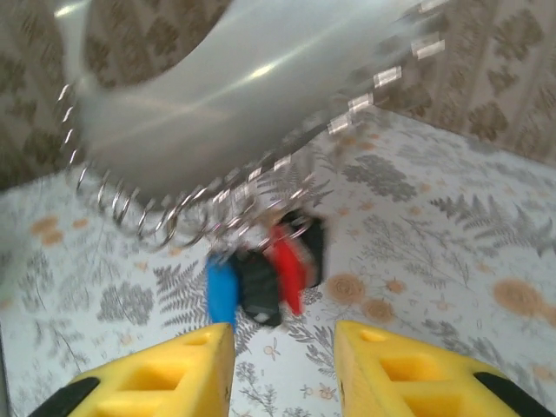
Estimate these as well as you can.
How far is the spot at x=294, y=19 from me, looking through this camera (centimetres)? 9.9 cm
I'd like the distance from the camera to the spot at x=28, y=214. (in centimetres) 51.1 cm
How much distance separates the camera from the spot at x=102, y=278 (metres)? 0.402 m
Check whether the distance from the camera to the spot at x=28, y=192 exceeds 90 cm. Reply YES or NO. NO
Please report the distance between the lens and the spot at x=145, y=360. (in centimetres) 7.0 cm
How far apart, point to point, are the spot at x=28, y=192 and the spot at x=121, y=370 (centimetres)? 62.7 cm
